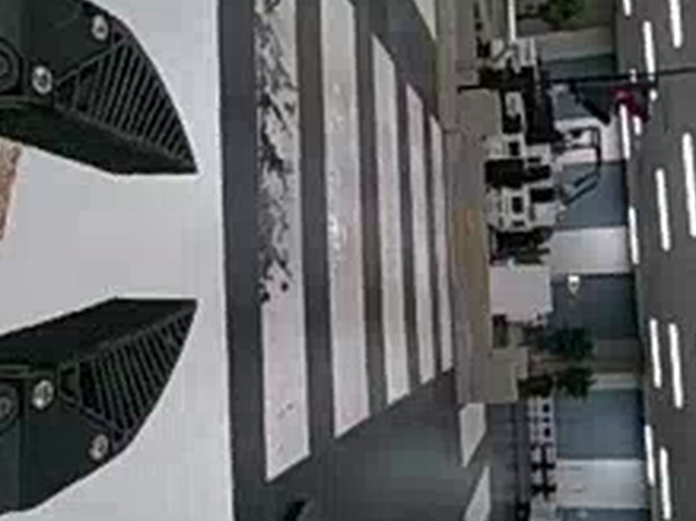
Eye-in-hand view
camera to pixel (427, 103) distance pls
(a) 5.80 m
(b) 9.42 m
(a) 5.80 m

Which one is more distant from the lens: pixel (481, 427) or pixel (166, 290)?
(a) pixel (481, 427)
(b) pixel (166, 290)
(a) pixel (481, 427)

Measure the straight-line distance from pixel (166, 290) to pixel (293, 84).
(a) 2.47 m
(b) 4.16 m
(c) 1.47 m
(a) 2.47 m

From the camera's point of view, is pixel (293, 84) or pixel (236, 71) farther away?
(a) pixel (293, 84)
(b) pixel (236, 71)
(a) pixel (293, 84)

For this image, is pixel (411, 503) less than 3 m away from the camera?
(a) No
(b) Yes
(a) No

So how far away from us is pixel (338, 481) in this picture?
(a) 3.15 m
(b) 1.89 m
(a) 3.15 m

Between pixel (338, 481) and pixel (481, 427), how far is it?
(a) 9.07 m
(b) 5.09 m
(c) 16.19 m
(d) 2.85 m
(b) 5.09 m

